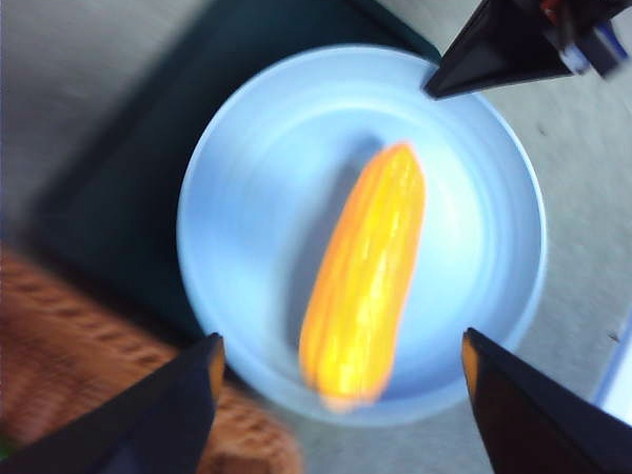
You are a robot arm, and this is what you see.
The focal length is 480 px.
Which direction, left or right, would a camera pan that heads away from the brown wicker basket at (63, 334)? Right.
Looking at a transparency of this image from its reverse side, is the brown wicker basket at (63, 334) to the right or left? Right.
